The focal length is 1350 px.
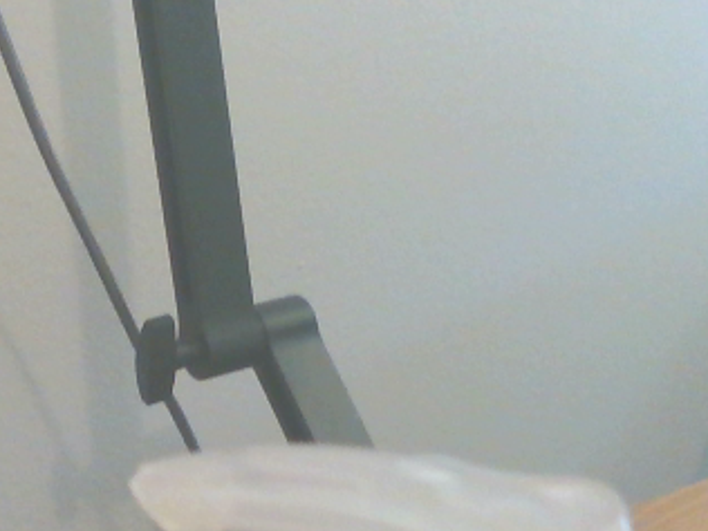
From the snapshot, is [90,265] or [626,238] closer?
[90,265]

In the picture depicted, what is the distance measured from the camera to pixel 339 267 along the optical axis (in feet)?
2.46

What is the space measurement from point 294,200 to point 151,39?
0.755 ft

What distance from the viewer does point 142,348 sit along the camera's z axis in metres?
0.52

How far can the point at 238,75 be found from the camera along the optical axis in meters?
0.68

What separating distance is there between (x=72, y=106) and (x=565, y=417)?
41.7 centimetres

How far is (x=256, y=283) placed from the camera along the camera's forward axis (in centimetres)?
71.8

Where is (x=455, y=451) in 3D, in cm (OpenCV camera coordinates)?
(6.3, 11.5, 84.5)

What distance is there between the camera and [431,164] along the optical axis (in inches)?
30.16

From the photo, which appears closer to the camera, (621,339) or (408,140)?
(408,140)

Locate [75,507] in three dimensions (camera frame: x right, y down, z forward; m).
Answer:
(-0.144, 0.126, 0.688)

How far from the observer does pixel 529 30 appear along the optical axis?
781 millimetres

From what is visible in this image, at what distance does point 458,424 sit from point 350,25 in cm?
26.5

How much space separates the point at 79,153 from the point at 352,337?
0.21m

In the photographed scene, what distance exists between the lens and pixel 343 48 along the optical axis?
2.324 ft

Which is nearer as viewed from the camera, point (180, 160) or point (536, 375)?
point (180, 160)

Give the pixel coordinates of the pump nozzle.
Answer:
(393,509)

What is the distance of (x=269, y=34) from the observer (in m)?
0.68
